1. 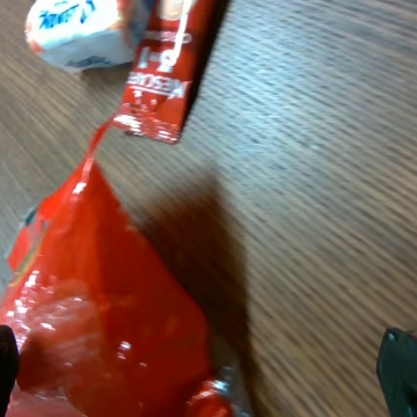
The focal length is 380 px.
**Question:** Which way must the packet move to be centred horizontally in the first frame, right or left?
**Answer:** Right

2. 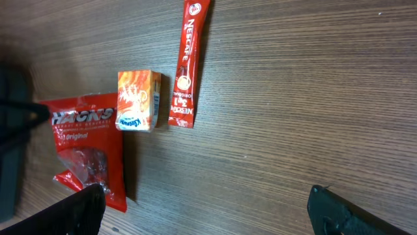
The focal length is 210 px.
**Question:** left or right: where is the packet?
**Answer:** Left

